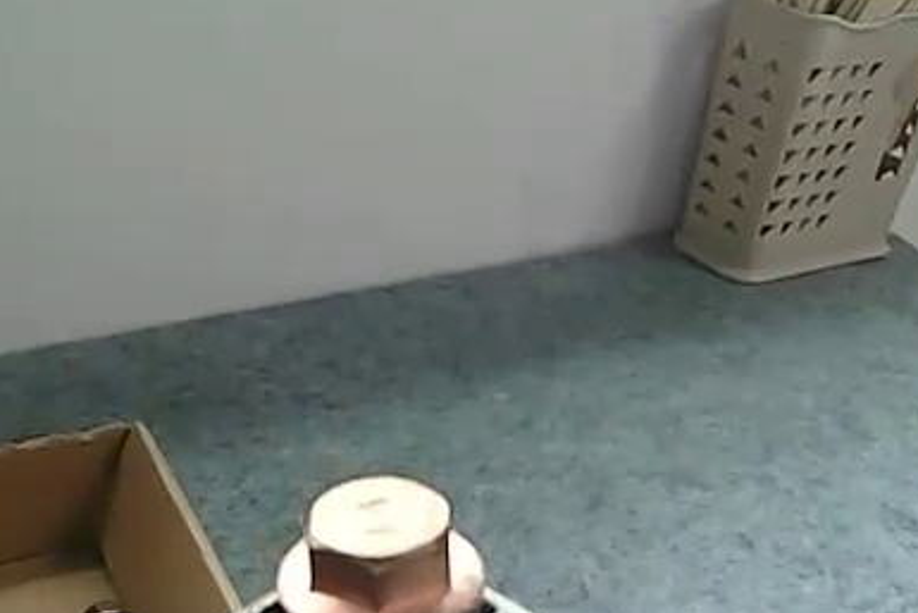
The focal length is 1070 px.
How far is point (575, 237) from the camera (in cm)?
65.8
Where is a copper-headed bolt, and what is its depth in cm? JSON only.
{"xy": [382, 578], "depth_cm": 11.3}
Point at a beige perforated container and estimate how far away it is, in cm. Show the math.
Location: (823, 101)
Opposite edges: (785, 274), (849, 25)
Size in the image = √((849 − 785)² + (274 − 25)²) = 257 px
Real size ≈ 15.0 cm
Depth = focal length × real size / size in the image = 1070 × 15.0 / 257 = 62.5 cm
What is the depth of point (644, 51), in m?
0.61
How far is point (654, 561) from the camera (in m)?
0.43
